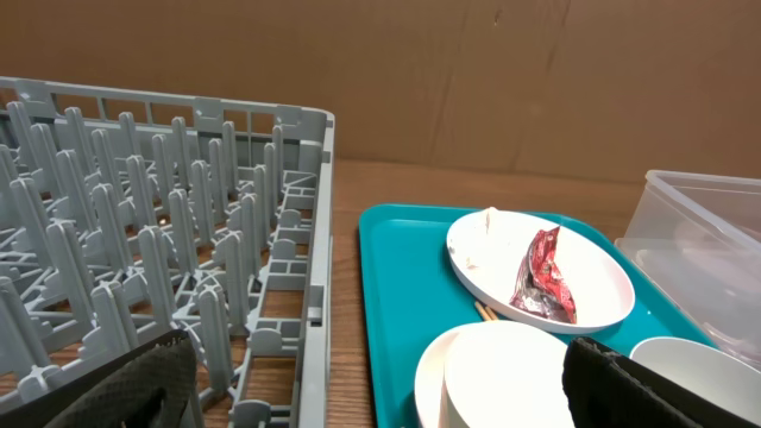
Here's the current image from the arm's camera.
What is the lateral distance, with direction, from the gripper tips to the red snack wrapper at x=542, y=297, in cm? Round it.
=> 15 cm to the right to line up with the red snack wrapper at x=542, y=297.
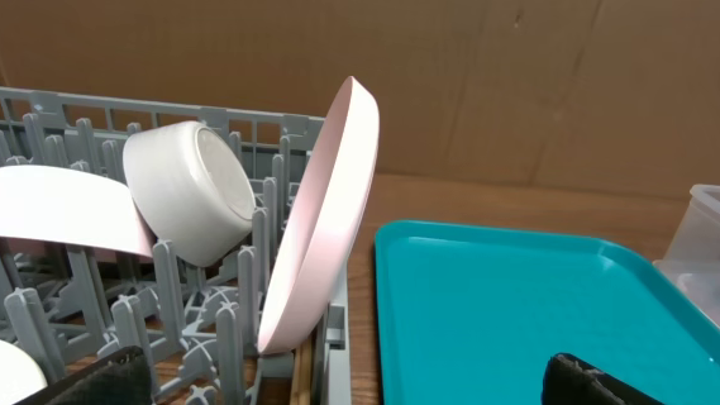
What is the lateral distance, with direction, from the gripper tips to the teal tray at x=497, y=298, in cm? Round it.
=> 14 cm to the right to line up with the teal tray at x=497, y=298.
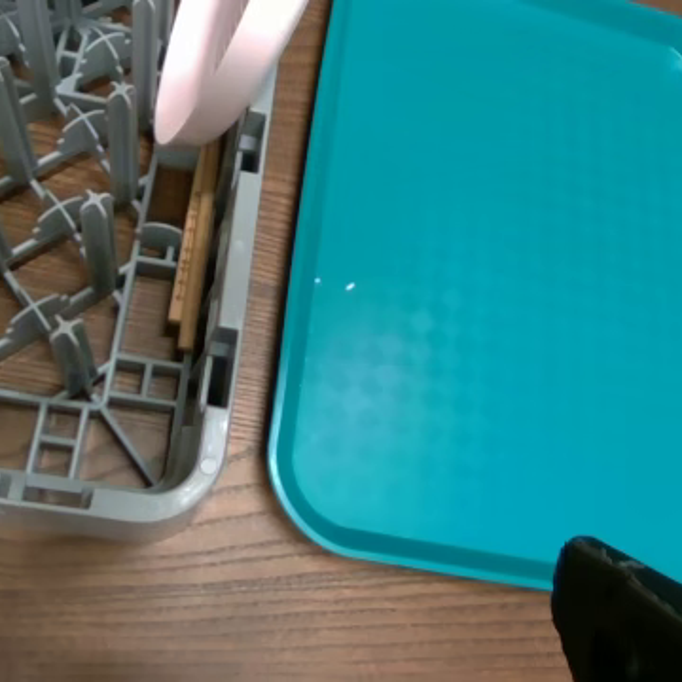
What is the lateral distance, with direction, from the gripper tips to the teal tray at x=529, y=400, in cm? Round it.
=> 15 cm to the right to line up with the teal tray at x=529, y=400.
